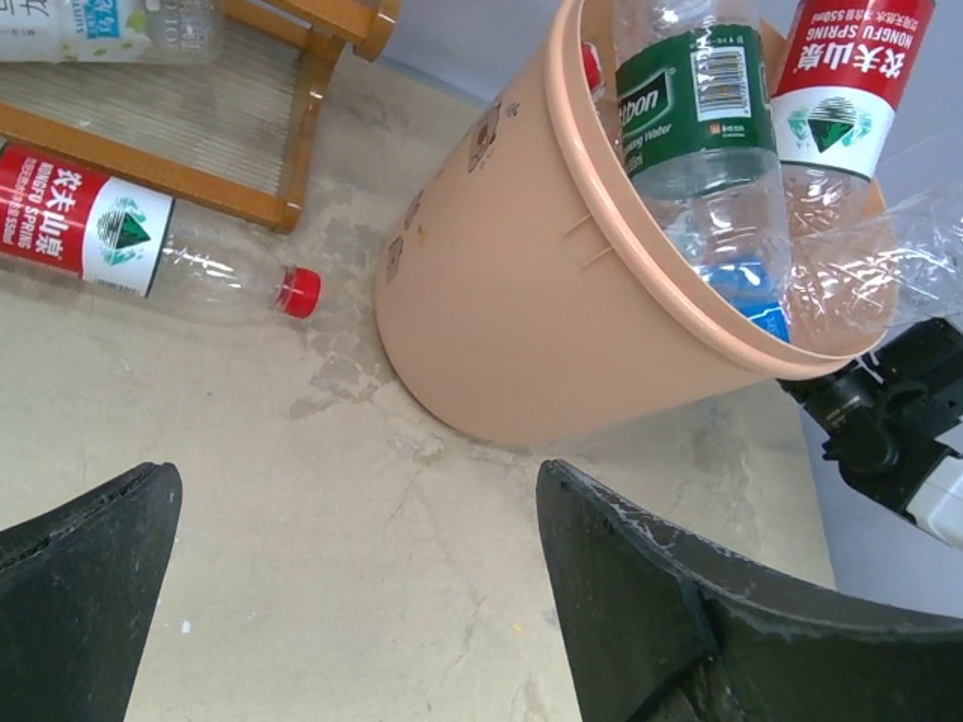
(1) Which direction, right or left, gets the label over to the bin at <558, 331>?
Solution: right
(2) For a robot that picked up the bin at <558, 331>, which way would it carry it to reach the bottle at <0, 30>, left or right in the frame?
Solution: left
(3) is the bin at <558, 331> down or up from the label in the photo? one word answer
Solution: down
